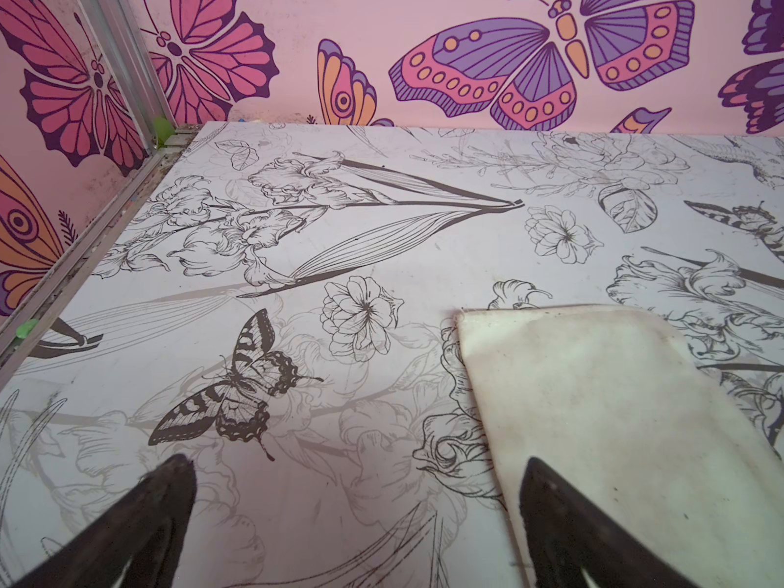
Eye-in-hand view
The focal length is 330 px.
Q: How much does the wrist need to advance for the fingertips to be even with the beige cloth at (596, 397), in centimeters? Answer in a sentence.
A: The fingertips would draw level with the beige cloth at (596, 397) after a forward move of 6.7 centimeters.
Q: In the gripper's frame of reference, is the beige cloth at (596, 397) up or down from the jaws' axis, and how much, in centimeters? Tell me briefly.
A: Move 3.7 centimeters down.
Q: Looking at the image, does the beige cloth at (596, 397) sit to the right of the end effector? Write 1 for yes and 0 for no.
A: 1
